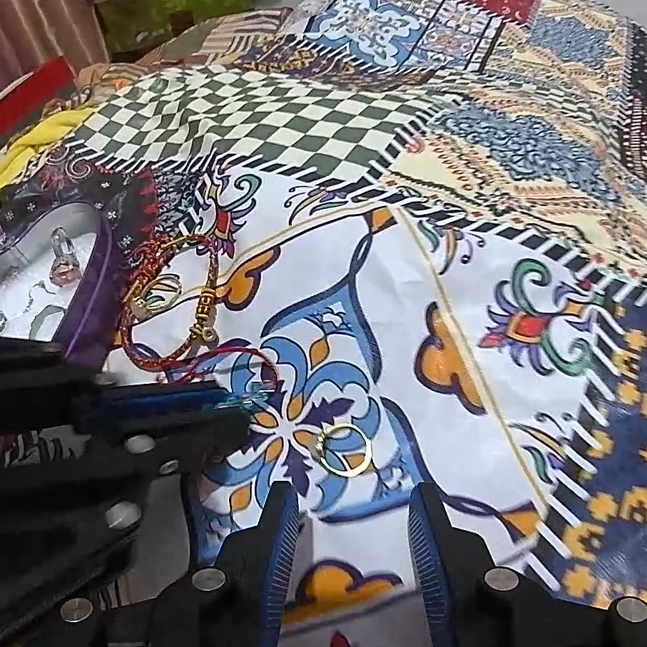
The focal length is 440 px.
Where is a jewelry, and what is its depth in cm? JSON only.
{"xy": [339, 426], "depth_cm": 15.6}
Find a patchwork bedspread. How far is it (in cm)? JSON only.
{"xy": [502, 237], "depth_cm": 15.9}
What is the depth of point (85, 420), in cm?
11.9
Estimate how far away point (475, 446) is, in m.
0.14
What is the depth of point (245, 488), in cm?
15.0
